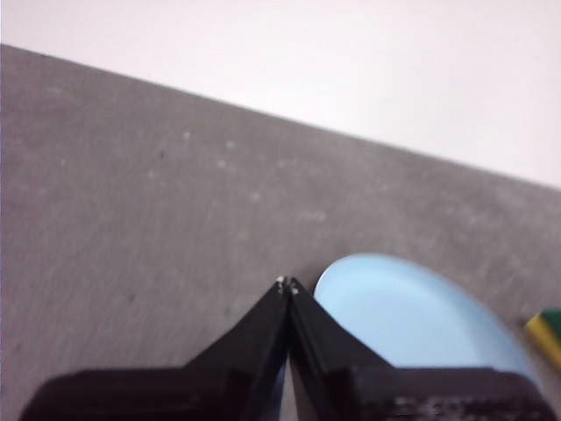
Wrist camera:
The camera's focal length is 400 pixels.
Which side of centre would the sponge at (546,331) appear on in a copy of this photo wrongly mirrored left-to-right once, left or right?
Left
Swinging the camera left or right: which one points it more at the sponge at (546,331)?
Right
